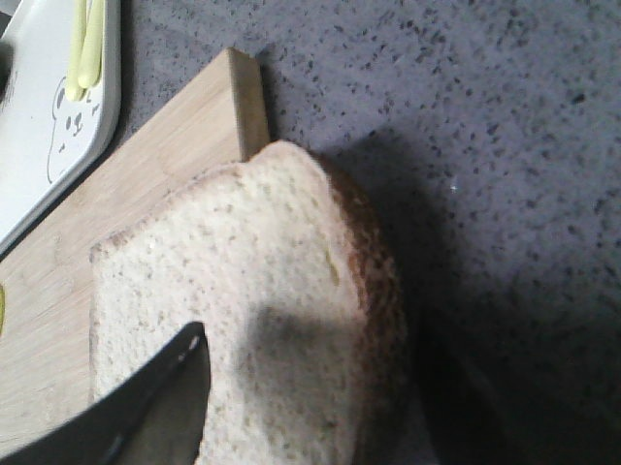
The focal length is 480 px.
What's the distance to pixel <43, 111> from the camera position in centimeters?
40.2 cm
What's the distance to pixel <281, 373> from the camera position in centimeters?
12.0 cm
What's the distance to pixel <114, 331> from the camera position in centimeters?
18.2 cm
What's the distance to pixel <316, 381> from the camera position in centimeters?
11.2 cm
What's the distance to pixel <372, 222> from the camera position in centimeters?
12.0 cm
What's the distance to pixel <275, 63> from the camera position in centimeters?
19.8 cm
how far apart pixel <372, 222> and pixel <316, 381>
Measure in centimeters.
4.1 cm
